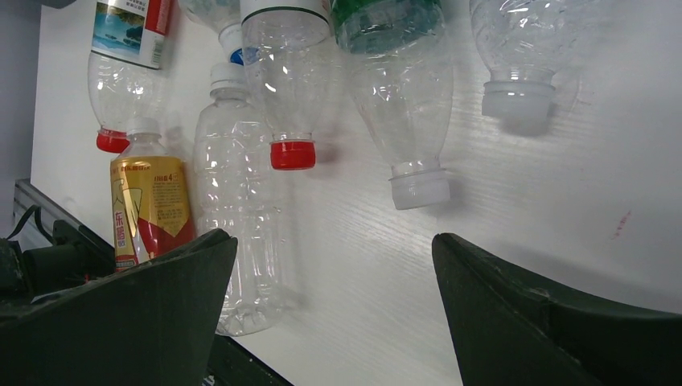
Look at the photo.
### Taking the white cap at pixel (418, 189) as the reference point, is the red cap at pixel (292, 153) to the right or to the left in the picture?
Left.

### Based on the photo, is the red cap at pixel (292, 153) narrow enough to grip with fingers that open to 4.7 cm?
Yes.

